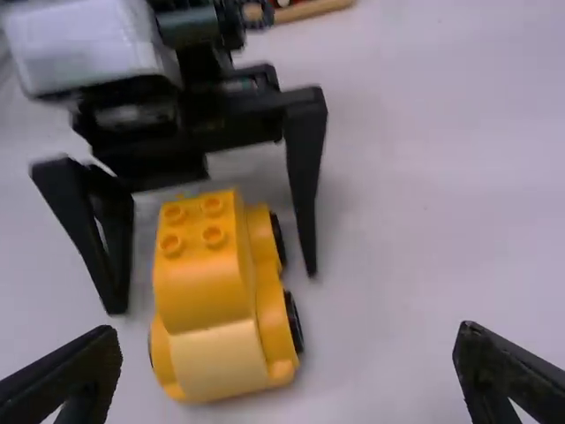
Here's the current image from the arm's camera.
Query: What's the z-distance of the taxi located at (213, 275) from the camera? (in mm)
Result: ~124 millimetres
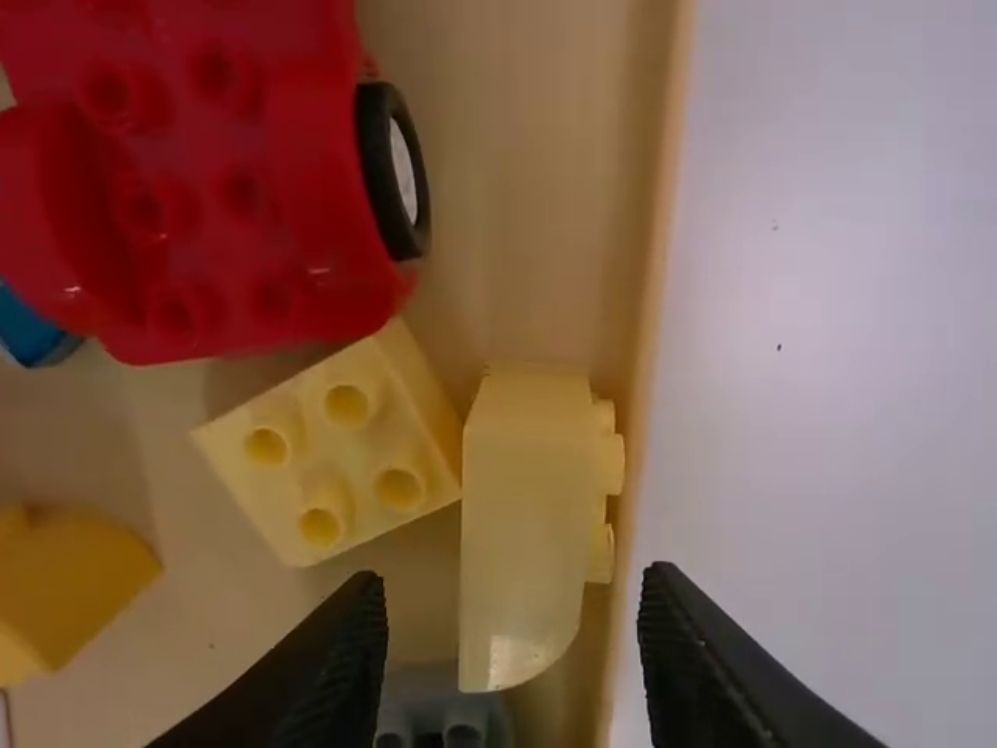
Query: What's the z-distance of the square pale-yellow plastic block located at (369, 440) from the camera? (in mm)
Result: ~104 millimetres
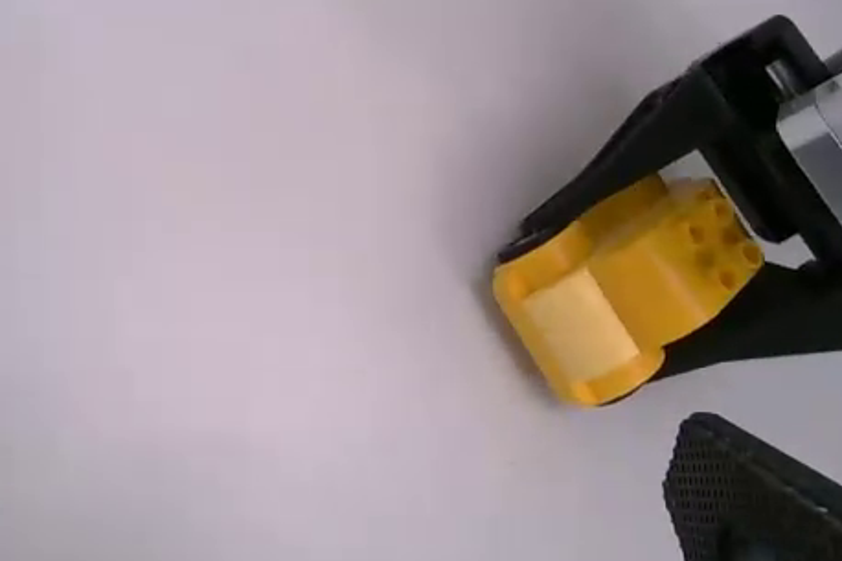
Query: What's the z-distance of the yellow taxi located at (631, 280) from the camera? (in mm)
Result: ~221 millimetres
